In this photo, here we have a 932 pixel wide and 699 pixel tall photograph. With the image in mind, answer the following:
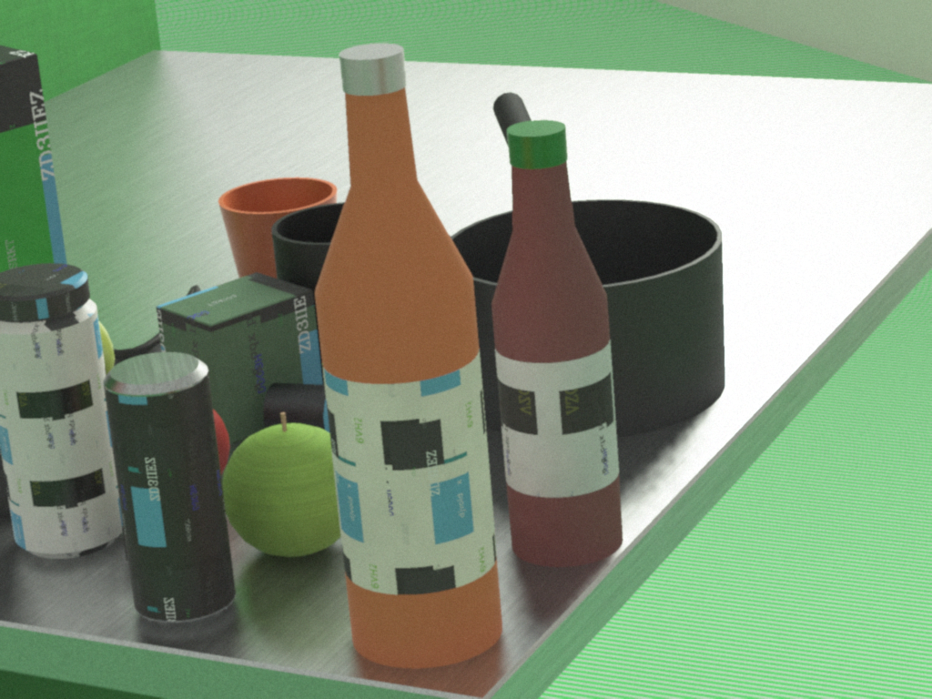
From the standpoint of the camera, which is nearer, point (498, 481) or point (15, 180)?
point (498, 481)

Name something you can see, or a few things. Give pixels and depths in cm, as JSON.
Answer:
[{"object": "jar", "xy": [55, 414], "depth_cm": 141.9}]

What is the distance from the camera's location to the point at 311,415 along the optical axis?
5.143 ft

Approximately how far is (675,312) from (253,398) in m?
0.261

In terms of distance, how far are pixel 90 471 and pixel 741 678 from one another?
5.438 feet

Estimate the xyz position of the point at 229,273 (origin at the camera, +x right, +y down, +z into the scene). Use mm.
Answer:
(-169, -54, 1895)

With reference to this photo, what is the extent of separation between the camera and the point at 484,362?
1.564 metres

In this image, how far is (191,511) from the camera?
1341mm

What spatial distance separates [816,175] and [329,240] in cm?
46.9

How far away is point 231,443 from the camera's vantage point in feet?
5.221

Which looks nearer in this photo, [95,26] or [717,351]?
[717,351]

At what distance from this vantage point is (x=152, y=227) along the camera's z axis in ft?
6.604

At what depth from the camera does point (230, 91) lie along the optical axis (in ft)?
7.805

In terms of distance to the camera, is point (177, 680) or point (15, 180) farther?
point (15, 180)

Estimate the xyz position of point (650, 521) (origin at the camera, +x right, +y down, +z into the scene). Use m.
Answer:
(0.100, 0.093, 1.438)

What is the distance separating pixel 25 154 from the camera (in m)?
1.708

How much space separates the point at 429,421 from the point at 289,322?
0.360m

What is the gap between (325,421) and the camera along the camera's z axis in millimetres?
1566
